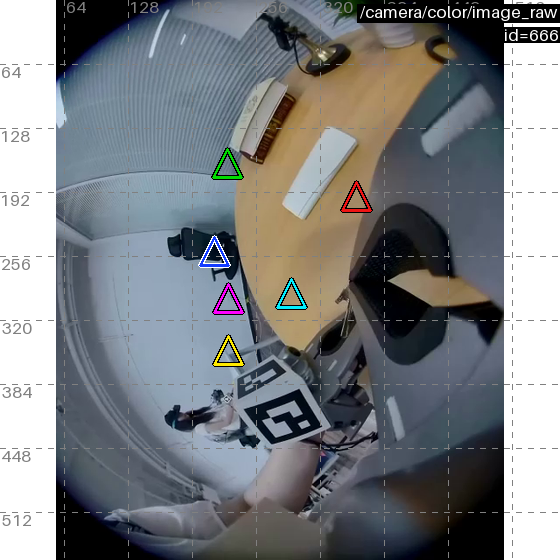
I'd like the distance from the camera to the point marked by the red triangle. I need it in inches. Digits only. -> 6.3
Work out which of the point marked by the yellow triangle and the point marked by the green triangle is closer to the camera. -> point marked by the green triangle
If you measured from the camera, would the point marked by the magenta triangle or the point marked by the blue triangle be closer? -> point marked by the blue triangle
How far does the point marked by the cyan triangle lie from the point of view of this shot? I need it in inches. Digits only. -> 12.1
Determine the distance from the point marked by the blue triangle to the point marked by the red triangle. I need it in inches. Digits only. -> 74.9
